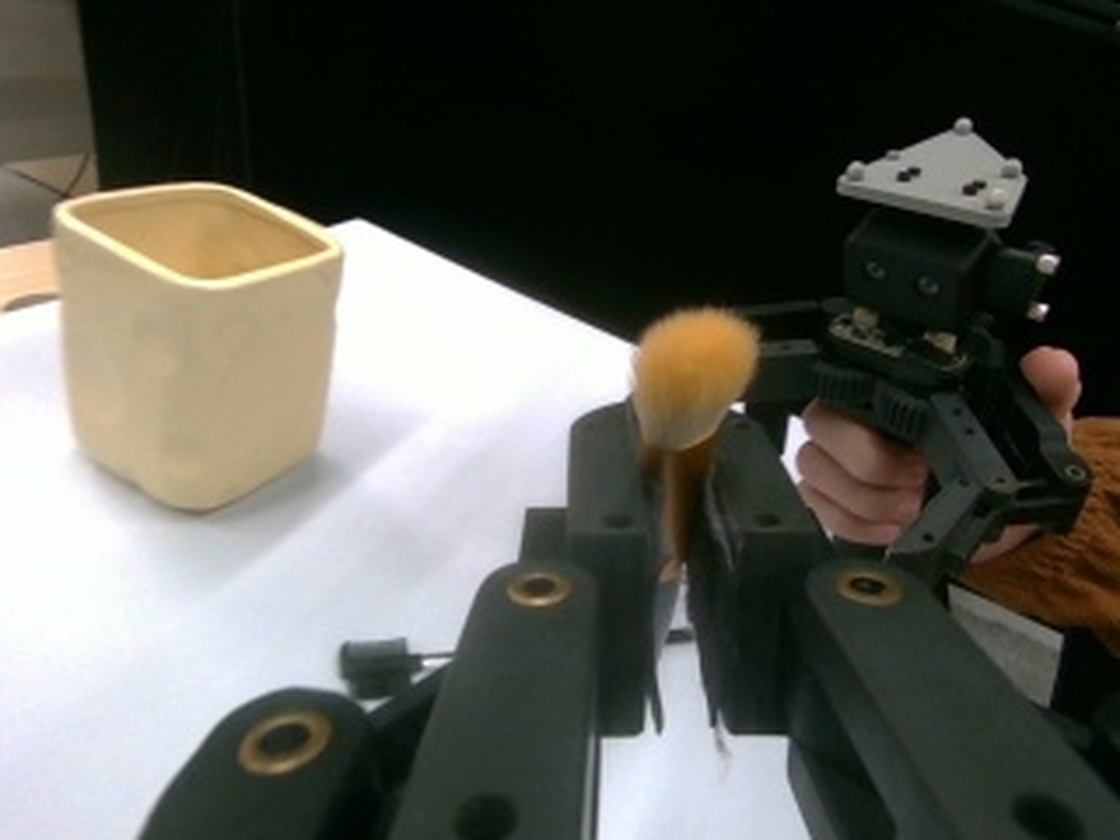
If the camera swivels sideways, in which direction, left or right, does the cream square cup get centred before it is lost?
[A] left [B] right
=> A
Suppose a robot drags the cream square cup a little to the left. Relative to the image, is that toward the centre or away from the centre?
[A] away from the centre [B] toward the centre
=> A
